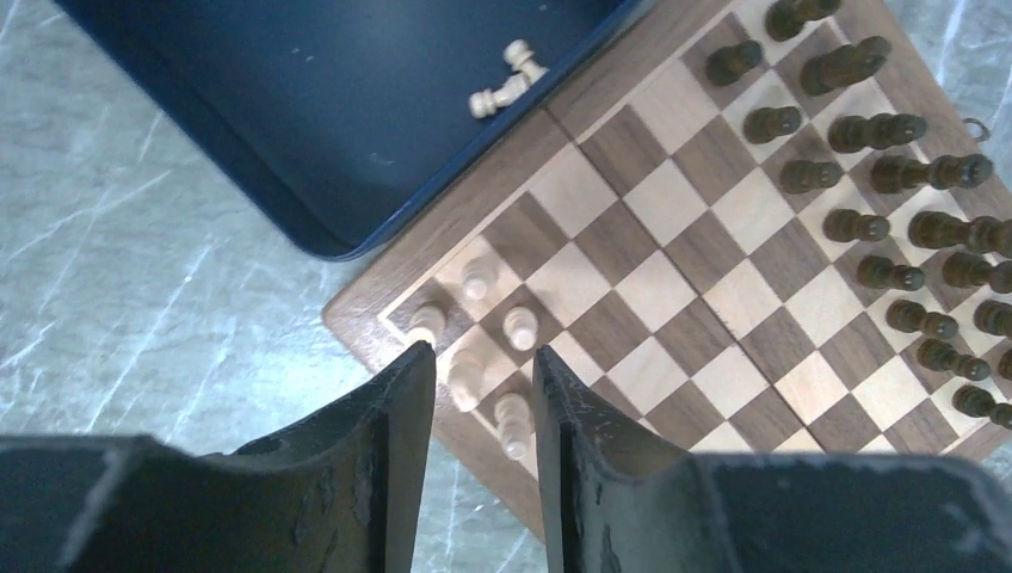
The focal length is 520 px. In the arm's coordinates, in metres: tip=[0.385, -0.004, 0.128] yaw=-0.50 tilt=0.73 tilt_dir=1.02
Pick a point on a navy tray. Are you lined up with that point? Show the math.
Navy tray: at (314, 90)
Where the gripper would land if lowered vertically: (483, 300)
Error right in the image ≈ -0.081 m
Error up in the image ≈ 0.096 m
Image right, in the arm's axes = (cos(yaw), sin(yaw)) = (cos(-0.50), sin(-0.50)) = (0.878, -0.479)
Image up, in the arm's axes = (-sin(yaw), cos(yaw)) = (0.479, 0.878)
Move = error right · image right + error up · image up = -0.081 · (0.878, -0.479) + 0.096 · (0.479, 0.878) = (-0.025, 0.123) m
New position = tip + move = (0.385, -0.004) + (-0.025, 0.123) = (0.360, 0.119) m
Length of the move = √((-0.025)² + 0.123²) = 0.126 m
Lined up (within 0.02 m)? 0.126 ≥ 0.02, so no
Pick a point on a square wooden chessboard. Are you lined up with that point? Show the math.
Square wooden chessboard: at (679, 275)
Where the gripper would land if lowered vertically: (483, 300)
Error right in the image ≈ 0.093 m
Error up in the image ≈ 0.010 m
Image right, in the arm's axes = (cos(yaw), sin(yaw)) = (cos(-0.50), sin(-0.50)) = (0.878, -0.479)
Image up, in the arm's axes = (-sin(yaw), cos(yaw)) = (0.479, 0.878)
Move = error right · image right + error up · image up = 0.093 · (0.878, -0.479) + 0.010 · (0.479, 0.878) = (0.086, -0.036) m
New position = tip + move = (0.385, -0.004) + (0.086, -0.036) = (0.471, -0.040) m
Length of the move = √(0.086² + (-0.036)²) = 0.093 m
Lined up (within 0.02 m)? 0.093 ≥ 0.02, so no
